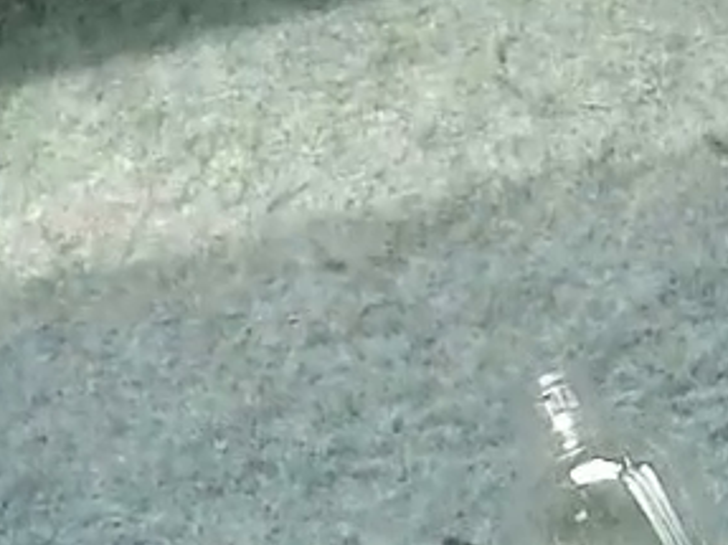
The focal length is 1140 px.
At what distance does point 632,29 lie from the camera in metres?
0.322

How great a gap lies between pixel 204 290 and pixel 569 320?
10.1 cm

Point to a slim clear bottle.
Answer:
(655,541)

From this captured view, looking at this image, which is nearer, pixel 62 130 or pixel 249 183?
pixel 249 183

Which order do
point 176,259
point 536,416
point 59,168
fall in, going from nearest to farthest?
point 536,416, point 176,259, point 59,168

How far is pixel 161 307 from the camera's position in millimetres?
317

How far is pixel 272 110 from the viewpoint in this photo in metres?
0.340

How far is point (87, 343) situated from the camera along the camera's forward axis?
317mm

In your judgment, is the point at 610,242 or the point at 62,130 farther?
the point at 62,130

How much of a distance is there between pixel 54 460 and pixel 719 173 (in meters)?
0.188

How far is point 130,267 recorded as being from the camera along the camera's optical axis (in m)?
0.326

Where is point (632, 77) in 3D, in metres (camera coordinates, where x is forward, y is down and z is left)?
(0.315, -0.053, -0.073)

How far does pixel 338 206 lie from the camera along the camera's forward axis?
1.042 feet

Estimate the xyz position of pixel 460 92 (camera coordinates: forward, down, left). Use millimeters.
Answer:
(327, -50, -27)

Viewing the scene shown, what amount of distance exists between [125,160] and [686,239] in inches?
6.46

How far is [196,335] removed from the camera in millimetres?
310

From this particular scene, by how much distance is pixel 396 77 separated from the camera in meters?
0.335

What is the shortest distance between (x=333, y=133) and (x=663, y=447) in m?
0.132
